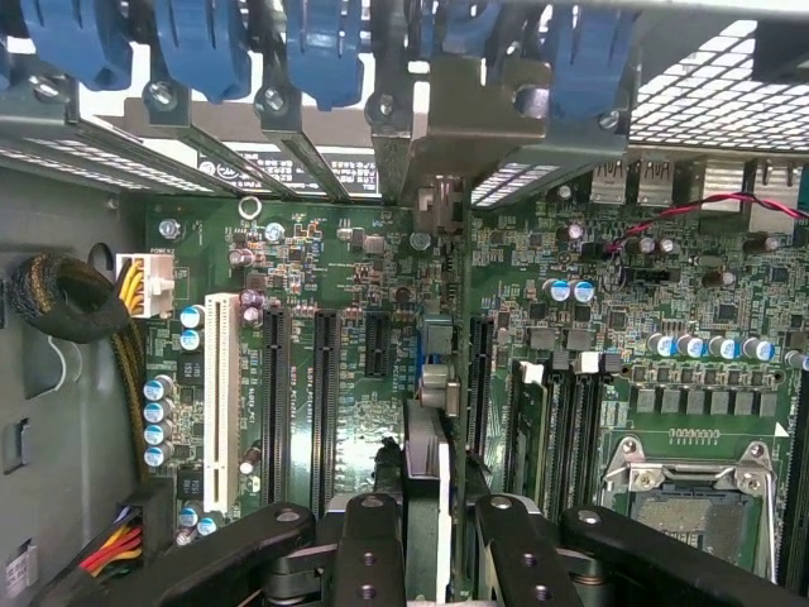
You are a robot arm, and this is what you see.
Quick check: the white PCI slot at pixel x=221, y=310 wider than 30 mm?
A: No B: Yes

A

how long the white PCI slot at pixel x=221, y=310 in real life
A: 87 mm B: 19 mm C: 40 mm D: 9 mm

A

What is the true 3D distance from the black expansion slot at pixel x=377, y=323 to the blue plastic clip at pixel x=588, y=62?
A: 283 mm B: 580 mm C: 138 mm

C

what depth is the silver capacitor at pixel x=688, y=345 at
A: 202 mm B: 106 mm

A

